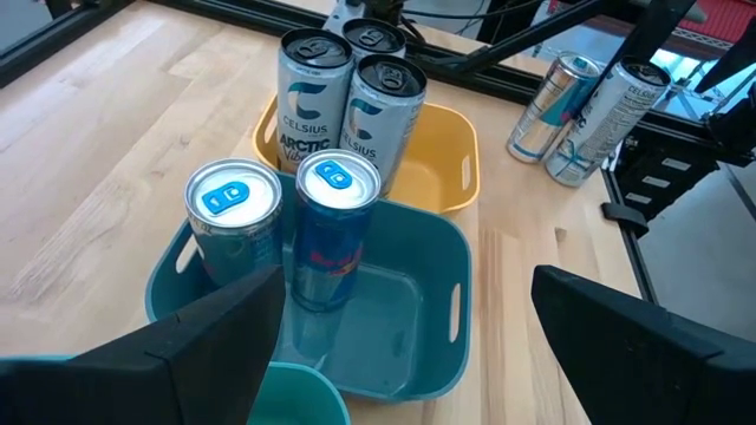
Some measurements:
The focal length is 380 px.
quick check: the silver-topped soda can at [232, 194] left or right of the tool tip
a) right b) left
b) left
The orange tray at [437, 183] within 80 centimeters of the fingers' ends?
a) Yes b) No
a) Yes
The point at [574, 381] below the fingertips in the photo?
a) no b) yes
b) yes
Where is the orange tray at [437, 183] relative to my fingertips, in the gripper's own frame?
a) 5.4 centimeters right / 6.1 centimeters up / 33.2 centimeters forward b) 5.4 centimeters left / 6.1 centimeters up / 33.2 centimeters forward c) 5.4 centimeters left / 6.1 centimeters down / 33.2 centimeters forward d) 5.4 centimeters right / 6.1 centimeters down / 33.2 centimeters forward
d) 5.4 centimeters right / 6.1 centimeters down / 33.2 centimeters forward
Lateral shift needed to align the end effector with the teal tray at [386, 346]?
0.6 centimeters left
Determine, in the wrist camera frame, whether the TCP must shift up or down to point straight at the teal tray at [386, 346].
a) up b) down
b) down
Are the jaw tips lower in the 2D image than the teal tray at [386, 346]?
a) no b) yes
a) no
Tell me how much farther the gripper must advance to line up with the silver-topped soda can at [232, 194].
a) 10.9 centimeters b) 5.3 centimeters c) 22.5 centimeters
a) 10.9 centimeters
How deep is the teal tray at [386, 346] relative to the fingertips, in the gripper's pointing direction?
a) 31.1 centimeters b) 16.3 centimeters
b) 16.3 centimeters
